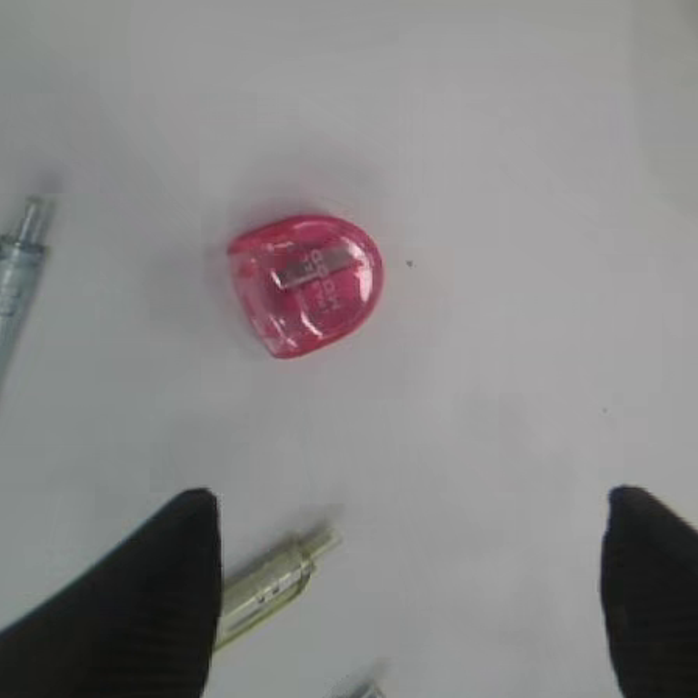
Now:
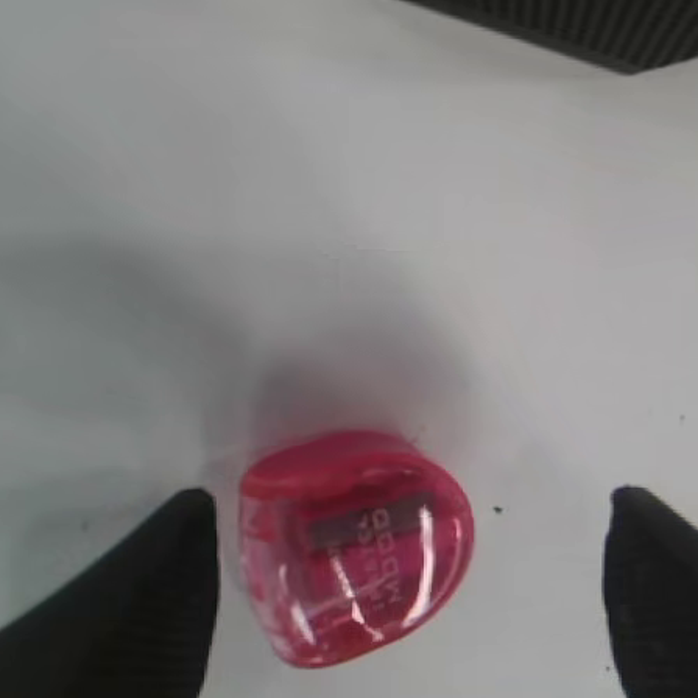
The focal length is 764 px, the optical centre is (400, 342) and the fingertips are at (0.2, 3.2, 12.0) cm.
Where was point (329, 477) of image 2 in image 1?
[283, 236]
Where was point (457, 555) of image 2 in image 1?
[372, 282]
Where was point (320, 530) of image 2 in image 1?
[282, 269]
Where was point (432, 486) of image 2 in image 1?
[350, 239]
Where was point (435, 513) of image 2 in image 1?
[354, 255]
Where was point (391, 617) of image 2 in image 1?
[332, 324]
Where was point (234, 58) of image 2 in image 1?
out of view
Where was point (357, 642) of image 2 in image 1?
[313, 341]
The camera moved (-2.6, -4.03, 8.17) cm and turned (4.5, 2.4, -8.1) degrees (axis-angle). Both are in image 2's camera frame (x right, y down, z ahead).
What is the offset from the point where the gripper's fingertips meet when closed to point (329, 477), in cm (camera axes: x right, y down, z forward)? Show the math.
Same point in image 1: (283, 236)
Lens distortion: small
With the camera's turn undone = (283, 236) rotated by (-4.5, -2.4, 8.1) degrees = (263, 278)
Shift in y = 278 - 477 = -199 px
Pixels from centre = 278 - 342 = -64 px
Depth = (focal length * move down - pixels from centre * move ahead) / shift = (764 * (-4.03) - (-64) * 8.17) / (-199) = (-3078.92 - (-522.88)) / (-199) = -2556.04 / (-199) = 12.8 cm
Right of the camera = (x - centre x) * depth / focal length = (329 - 400) * 12.8 / 764 = -1.2 cm
Down from the camera = (y - centre y) * depth / focal length = (477 - 342) * 12.8 / 764 = 2.3 cm
Offset = (right, down, depth) - fingertips = (-1.2, 2.3, 12.8) - (0.2, 3.2, 12.0) = (-1.4, -0.9, 0.8) cm
Is that point where the fingertips would close? maybe
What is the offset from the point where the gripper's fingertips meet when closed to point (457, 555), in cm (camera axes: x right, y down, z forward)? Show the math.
Same point in image 1: (372, 282)
Lens distortion: small
With the camera's turn undone = (372, 282) rotated by (-4.5, -2.4, 8.1) degrees = (345, 336)
Shift in y = 336 - 555 = -219 px
Pixels from centre = 336 - 342 = -6 px
Depth = (focal length * move down - pixels from centre * move ahead) / shift = (764 * (-4.03) - (-6) * 8.17) / (-219) = (-3078.92 - (-49.02)) / (-219) = -3029.9 / (-219) = 13.8 cm
Right of the camera = (x - centre x) * depth / focal length = (457 - 400) * 13.8 / 764 = 1.0 cm
Down from the camera = (y - centre y) * depth / focal length = (555 - 342) * 13.8 / 764 = 3.8 cm
Offset = (right, down, depth) - fingertips = (1.0, 3.8, 13.8) - (0.2, 3.2, 12.0) = (0.8, 0.6, 1.8) cm
Is that point where the fingertips would close? maybe
